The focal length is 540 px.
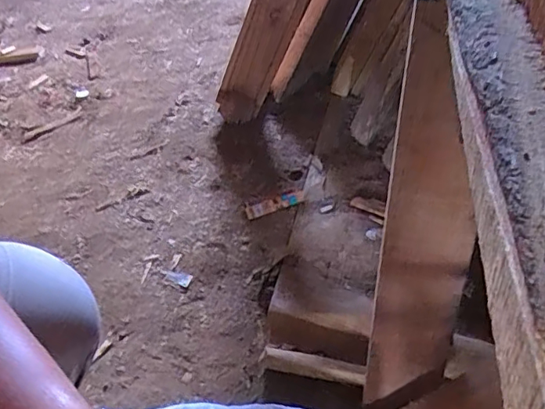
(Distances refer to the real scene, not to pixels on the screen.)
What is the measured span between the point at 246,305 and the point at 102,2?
1639 mm

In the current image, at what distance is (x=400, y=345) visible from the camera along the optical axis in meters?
0.598

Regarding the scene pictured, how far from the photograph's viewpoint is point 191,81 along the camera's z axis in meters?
1.504

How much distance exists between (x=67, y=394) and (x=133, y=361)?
50.9 cm

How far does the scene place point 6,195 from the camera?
3.822ft

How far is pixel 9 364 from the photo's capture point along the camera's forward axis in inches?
12.83

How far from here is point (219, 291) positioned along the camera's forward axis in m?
0.900

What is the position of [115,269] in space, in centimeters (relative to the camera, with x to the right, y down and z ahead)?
(-28.4, 11.7, 97.1)

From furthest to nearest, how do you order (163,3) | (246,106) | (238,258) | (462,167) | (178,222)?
(163,3) > (246,106) > (178,222) > (238,258) > (462,167)

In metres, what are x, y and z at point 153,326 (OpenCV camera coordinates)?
(-0.192, 0.197, 0.866)

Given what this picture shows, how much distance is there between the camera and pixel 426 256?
1.667 feet

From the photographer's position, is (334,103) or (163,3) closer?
(334,103)

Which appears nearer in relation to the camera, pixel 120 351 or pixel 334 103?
pixel 120 351

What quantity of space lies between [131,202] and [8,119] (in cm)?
54.3

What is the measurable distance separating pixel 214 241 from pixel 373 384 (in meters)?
0.430

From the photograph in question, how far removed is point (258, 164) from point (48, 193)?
458mm

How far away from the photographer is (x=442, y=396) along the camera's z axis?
1.857 feet

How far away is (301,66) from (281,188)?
414 millimetres

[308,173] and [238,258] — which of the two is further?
[308,173]

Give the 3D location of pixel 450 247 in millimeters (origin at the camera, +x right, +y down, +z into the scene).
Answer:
(166, 41, 500)

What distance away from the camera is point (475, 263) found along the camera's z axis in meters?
0.513

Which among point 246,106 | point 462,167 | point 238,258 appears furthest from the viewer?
point 246,106

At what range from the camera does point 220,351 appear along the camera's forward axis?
0.800m
